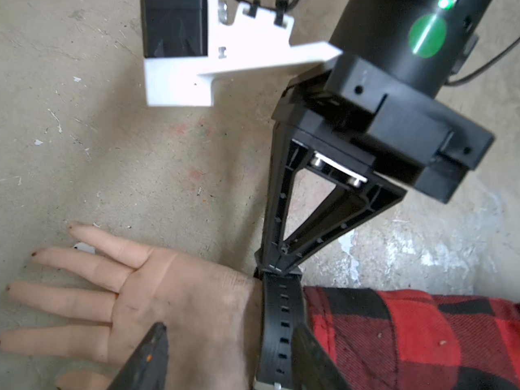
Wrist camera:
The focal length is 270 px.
Query: How far is the watch displaced sideways from the gripper fingers (inches)?
Result: right 1.0
Query: Depth reading at the watch (inches)? Just the number.
Result: 5.6
